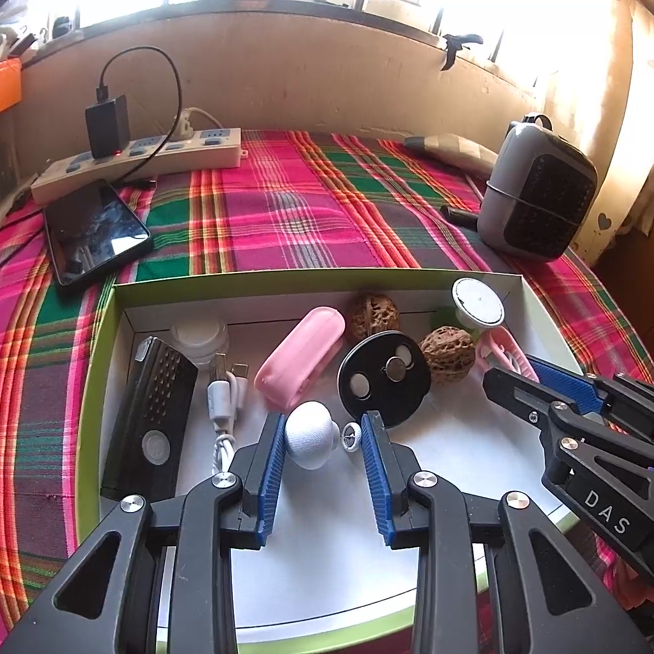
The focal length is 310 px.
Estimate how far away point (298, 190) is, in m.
0.254
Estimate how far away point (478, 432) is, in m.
0.142
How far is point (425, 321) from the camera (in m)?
0.178
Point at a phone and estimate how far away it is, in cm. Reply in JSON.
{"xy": [95, 235], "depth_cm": 17.3}
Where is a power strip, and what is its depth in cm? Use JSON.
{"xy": [210, 148], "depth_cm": 24.8}
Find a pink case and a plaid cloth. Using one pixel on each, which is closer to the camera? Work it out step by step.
Pink case: pixel (313, 343), depth ≈ 12.8 cm
Plaid cloth: pixel (307, 200), depth ≈ 24.3 cm
Depths: 12.8 < 24.3
Closer: pink case
